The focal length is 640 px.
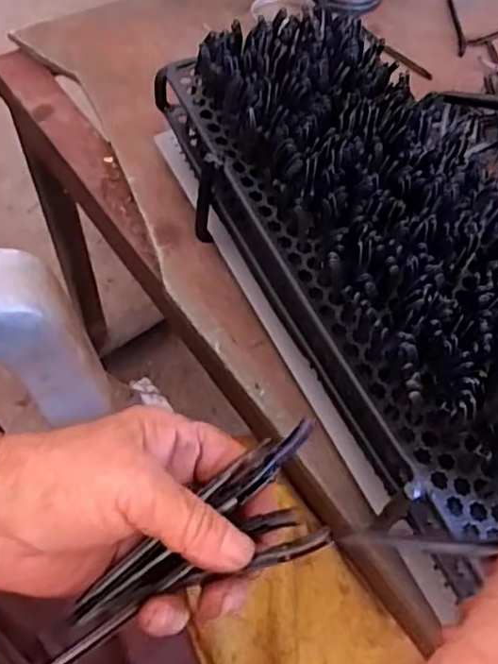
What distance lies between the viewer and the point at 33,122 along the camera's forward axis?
50.5cm

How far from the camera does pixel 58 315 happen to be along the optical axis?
0.376 metres

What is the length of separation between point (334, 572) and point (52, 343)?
20.7cm

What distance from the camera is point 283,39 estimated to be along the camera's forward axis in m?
0.386

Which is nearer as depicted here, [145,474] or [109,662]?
[145,474]

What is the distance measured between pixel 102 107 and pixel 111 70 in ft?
0.115

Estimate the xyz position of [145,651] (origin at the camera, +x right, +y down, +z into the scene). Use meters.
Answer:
(-0.050, 0.154, 0.356)

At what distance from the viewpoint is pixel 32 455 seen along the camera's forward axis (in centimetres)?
25.6

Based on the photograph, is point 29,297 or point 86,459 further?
point 29,297

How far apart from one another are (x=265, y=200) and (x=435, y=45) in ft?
1.094

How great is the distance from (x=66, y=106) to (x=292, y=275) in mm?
293

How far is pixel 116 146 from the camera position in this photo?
49.5 centimetres

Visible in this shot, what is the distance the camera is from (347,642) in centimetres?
38.9

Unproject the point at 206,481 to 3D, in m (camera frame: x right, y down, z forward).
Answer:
(-0.018, 0.062, 0.296)

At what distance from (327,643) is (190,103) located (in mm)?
327

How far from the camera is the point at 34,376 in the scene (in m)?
0.392

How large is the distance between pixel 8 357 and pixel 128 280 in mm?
714

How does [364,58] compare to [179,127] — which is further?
[179,127]

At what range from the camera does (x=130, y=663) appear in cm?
35.2

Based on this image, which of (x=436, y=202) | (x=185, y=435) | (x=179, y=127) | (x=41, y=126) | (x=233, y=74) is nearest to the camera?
(x=185, y=435)

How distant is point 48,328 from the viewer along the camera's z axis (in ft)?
1.194

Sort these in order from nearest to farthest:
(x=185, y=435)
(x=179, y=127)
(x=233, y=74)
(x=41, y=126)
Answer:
(x=185, y=435) < (x=233, y=74) < (x=179, y=127) < (x=41, y=126)

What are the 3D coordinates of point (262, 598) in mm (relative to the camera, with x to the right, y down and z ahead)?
(9, 137, 370)
